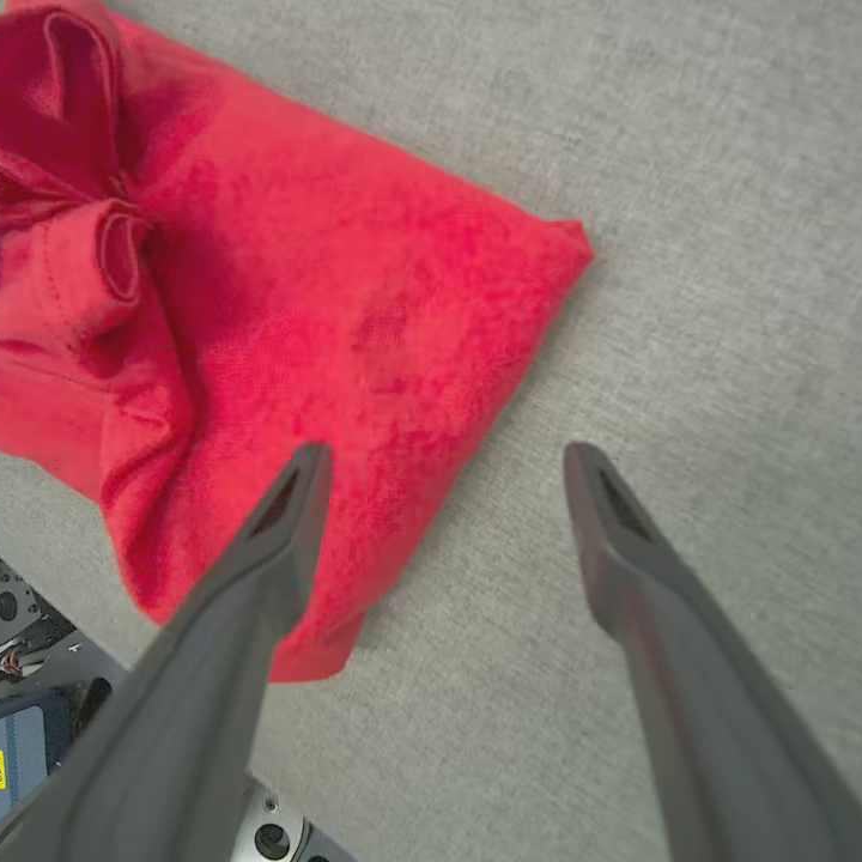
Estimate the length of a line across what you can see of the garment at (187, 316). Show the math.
Actual size ≈ 12.3 cm
Edge pixels: (95, 498), (296, 103)
Apparent size = √((296 - 95)² + (498 - 103)²) = 443 px
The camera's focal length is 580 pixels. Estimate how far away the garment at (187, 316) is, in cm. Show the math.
Distance from the camera = focal length · actual size / apparent size = 580 · 12.3 / 443 = 16.1 cm
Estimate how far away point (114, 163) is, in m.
0.161
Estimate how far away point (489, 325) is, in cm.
14.7
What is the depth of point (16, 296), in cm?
13.9
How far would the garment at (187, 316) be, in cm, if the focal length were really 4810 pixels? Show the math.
Distance from the camera = focal length · actual size / apparent size = 4810 · 12.3 / 443 = 133.6 cm
